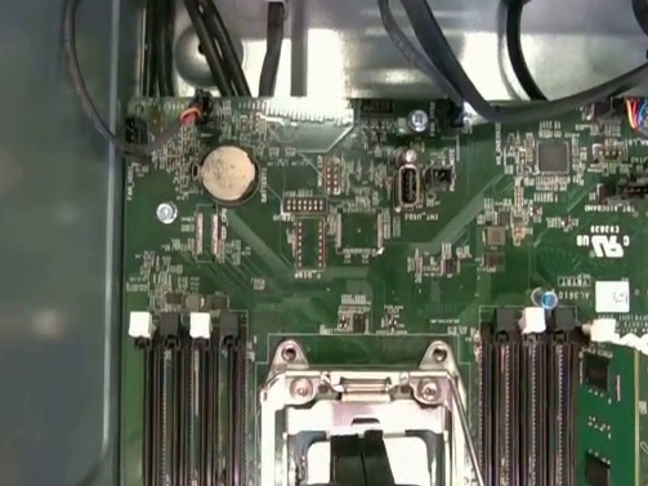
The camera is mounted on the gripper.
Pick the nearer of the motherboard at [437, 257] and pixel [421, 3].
pixel [421, 3]
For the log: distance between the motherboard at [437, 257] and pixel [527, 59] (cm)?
9.2 cm
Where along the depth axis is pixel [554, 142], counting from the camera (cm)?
19.4 cm
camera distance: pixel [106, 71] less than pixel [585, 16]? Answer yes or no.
yes
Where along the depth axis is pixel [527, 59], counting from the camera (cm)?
20.8 cm
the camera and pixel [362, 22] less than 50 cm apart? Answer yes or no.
yes
